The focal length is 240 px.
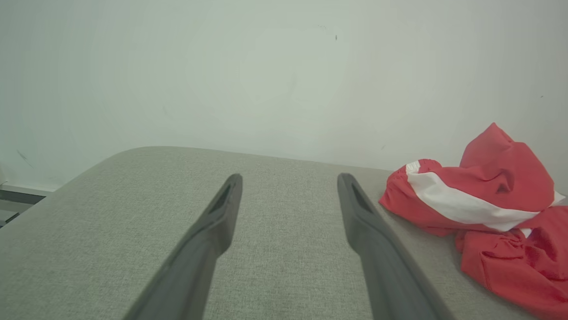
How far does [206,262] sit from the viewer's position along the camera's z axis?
7.2 cm

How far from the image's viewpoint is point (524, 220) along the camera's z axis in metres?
0.242

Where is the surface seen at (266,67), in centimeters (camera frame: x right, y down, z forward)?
(-4.3, -22.3, 58.9)

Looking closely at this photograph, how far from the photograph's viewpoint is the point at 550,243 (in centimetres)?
24.9

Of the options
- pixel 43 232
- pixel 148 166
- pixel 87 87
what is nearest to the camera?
pixel 43 232

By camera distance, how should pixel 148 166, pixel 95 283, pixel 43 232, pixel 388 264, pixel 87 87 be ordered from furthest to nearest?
pixel 87 87, pixel 148 166, pixel 43 232, pixel 95 283, pixel 388 264

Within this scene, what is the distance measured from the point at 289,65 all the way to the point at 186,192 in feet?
1.310

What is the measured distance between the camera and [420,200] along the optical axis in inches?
11.19

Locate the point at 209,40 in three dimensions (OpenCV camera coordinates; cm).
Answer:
(-17.5, -28.0, 56.9)

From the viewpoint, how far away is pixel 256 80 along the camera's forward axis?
601mm

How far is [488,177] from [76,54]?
33.65 inches

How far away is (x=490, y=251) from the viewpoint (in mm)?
233

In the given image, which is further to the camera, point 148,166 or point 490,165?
point 148,166

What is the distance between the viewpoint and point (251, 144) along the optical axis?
66.1 cm

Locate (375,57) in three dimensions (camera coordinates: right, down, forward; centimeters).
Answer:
(21.9, -24.6, 57.6)

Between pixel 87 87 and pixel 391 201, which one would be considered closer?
pixel 391 201

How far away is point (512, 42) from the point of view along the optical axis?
1.821ft

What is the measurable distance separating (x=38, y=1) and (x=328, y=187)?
2.561ft

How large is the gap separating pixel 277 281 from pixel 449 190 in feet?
0.712

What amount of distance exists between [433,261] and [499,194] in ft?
0.333

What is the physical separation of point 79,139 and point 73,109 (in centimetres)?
8.5

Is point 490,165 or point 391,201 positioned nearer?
point 490,165

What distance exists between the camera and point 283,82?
60.0 cm
